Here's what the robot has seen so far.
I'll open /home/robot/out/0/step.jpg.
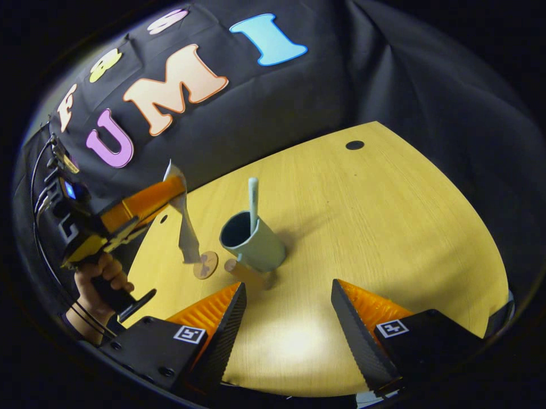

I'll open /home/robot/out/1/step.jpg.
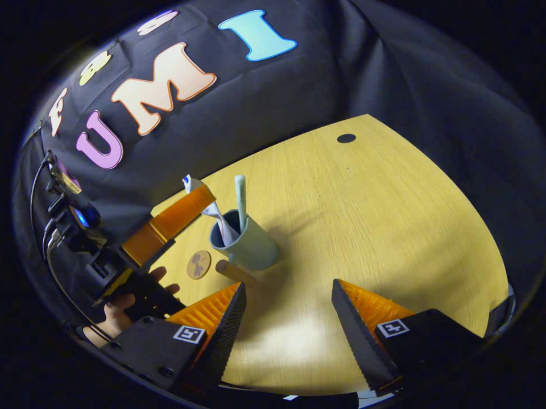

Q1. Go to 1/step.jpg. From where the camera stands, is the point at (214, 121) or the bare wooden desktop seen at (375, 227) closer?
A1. Should be the bare wooden desktop seen at (375, 227).

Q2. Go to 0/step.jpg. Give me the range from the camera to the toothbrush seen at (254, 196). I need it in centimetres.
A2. Roughly 24cm from the viewpoint.

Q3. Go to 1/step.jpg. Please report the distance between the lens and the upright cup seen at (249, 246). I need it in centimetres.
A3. I'd estimate 25cm.

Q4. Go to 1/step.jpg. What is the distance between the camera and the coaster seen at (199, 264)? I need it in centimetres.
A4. Close to 37cm.

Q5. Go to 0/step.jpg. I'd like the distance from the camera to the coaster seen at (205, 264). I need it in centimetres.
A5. I'd say 38cm.

